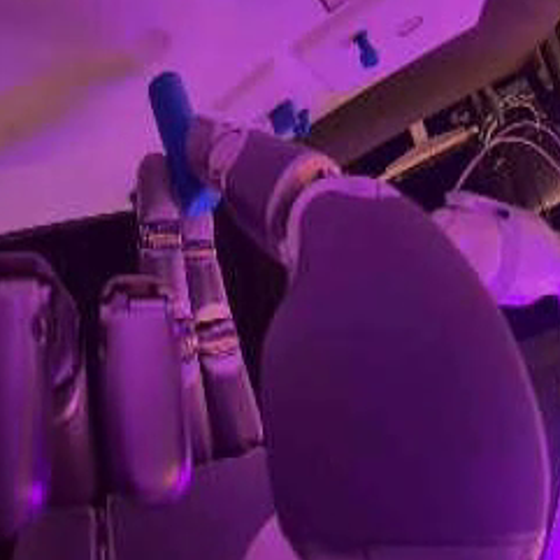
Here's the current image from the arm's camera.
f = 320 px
quick q: the spot at pixel <140, 98> under 36 cm from the cam?
Yes.
quick q: the spot at pixel <510, 228> under 10 cm from the cam?
No.
quick q: the spot at pixel <110, 140> under 9 cm from the cam?
No.
quick q: the spot at pixel <440, 128> under 60 cm from the cam?
No.
quick q: the spot at pixel <128, 42> under 25 cm from the cam?
Yes.
quick q: the spot at pixel <19, 119> under 7 cm from the cam?
No.
Find the distance between the spot at pixel <461, 47> and the camera. Reply in plain English.
Approximately 30.8 cm.
